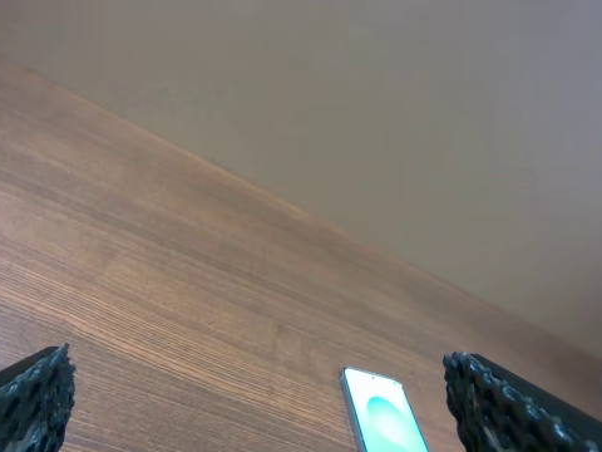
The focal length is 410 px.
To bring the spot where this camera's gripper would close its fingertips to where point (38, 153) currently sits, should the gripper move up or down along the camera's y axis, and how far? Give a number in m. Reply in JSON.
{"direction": "up", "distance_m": 0.109}

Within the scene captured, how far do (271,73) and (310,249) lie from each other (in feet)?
0.80

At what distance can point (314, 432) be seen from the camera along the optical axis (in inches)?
12.23

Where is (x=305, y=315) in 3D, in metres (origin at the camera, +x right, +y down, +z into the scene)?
(0.004, 0.093, 0.425)

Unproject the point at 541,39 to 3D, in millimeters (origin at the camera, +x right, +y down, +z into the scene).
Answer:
(305, -238, 540)

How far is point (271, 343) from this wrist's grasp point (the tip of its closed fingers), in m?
0.28

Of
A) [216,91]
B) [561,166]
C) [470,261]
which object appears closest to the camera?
[216,91]

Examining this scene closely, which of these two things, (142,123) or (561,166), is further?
(561,166)

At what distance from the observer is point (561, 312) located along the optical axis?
0.76 metres

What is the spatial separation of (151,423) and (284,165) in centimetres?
42.8

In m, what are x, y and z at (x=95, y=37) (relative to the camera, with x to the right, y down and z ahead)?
(-0.273, -0.251, 0.517)

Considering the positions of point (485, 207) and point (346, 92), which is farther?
point (485, 207)

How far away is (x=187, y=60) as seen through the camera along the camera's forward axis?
21.06 inches

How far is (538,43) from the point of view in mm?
541

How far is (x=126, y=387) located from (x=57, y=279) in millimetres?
102

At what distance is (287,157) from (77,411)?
1.462 feet

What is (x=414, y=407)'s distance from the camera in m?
0.40

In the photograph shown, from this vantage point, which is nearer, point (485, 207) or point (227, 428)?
point (227, 428)

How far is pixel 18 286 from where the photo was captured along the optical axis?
10.58 inches

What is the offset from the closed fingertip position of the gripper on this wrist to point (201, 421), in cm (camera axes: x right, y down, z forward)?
(-5.9, 9.7, 17.1)

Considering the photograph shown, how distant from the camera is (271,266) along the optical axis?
46.4 cm

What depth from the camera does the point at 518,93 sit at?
0.57m

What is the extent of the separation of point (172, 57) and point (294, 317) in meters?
0.38

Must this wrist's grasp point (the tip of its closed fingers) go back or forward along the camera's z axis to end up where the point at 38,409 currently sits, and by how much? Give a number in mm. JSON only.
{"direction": "back", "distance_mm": 17}

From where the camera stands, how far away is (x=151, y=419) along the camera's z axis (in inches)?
9.76

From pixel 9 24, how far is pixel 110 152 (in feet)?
0.78

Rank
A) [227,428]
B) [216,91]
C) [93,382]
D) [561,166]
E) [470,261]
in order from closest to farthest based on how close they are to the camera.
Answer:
[93,382], [227,428], [216,91], [561,166], [470,261]
